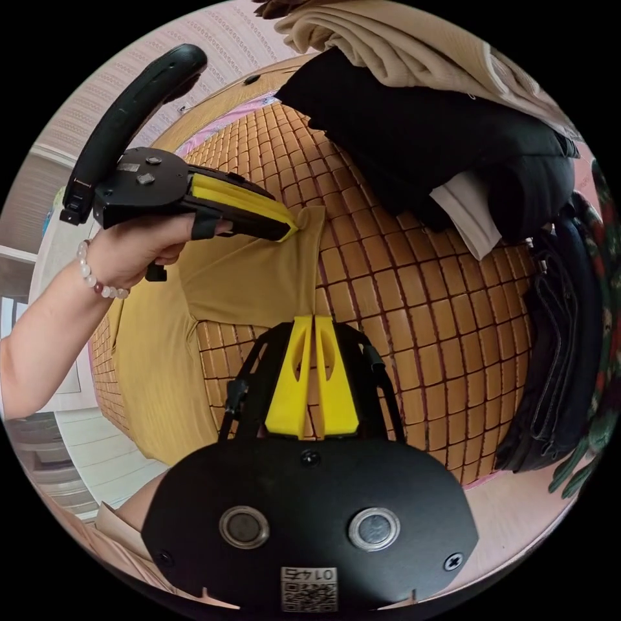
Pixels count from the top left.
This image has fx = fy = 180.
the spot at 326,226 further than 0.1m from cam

Yes

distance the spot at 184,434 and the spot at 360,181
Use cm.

51.3cm

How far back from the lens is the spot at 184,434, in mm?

255mm

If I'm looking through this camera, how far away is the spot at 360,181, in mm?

197mm

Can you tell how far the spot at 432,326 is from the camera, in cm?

16.6cm

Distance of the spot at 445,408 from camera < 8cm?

No

